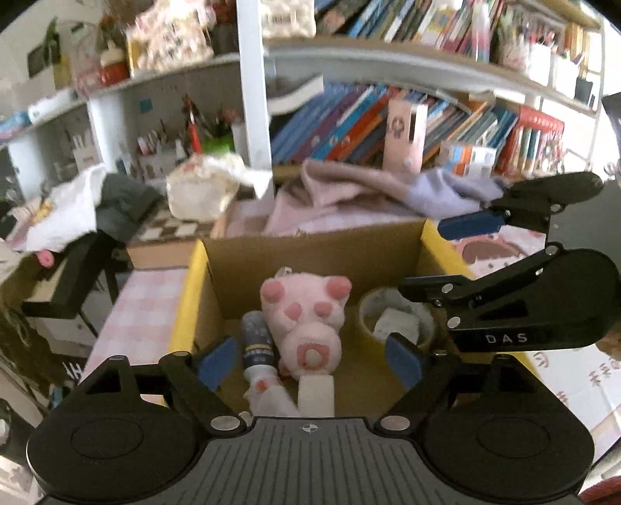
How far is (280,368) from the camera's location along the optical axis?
0.851 feet

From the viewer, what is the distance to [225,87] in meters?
0.645

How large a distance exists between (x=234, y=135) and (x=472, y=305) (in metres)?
0.584

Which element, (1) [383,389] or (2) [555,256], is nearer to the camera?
(2) [555,256]

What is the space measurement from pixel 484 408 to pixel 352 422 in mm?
35

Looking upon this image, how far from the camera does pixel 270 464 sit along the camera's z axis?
4.7cm

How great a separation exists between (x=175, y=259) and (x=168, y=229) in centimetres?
5.2

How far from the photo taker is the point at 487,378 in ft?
0.241

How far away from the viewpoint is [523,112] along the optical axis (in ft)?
1.791

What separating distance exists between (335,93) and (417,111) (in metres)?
0.177

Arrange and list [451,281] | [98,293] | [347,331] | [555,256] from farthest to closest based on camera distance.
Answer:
[98,293] > [347,331] > [451,281] > [555,256]

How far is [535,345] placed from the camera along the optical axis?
0.090 m

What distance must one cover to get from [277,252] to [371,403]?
172 mm

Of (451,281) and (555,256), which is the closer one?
(555,256)

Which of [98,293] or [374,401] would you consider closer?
[374,401]

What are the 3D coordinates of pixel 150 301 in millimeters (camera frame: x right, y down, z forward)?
(-227, 46, 359)

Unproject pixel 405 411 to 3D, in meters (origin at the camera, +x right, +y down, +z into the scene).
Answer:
(0.023, 0.036, 0.064)

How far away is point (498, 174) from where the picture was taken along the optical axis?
2.096 feet

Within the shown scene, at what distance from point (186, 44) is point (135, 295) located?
1.459 ft

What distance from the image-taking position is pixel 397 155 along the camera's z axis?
1.795 feet

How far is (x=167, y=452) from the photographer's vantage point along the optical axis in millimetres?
46

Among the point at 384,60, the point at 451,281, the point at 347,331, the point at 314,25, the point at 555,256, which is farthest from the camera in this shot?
the point at 384,60

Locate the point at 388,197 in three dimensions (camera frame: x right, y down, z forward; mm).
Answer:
(143, -132, 517)
